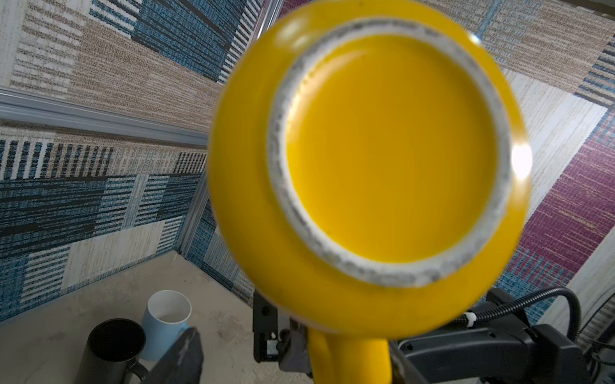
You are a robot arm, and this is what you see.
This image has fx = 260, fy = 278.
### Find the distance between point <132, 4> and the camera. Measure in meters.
0.418 m

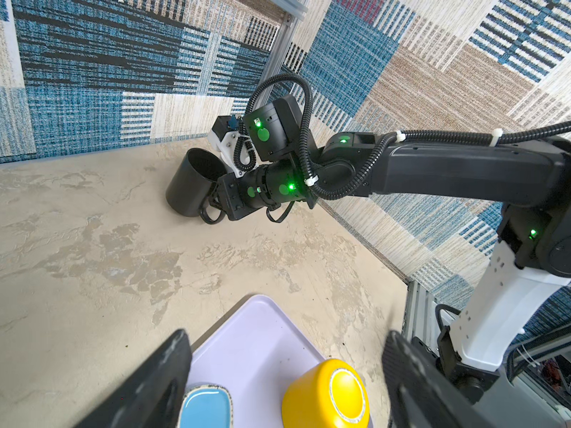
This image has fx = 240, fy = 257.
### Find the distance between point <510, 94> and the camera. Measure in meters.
0.506 m

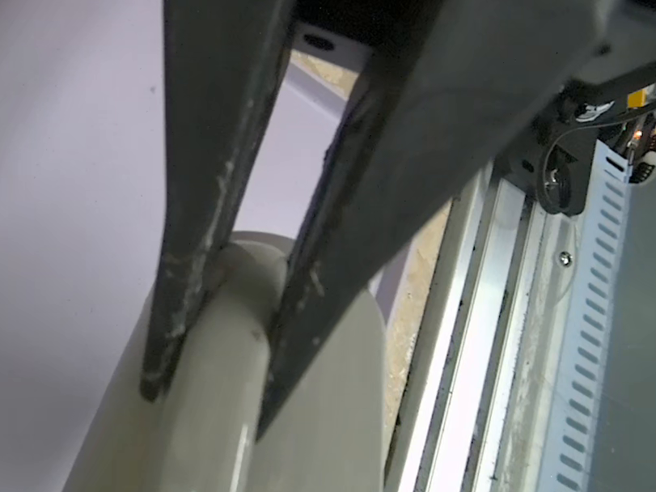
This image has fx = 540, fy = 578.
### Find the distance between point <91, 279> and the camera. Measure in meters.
0.235 m

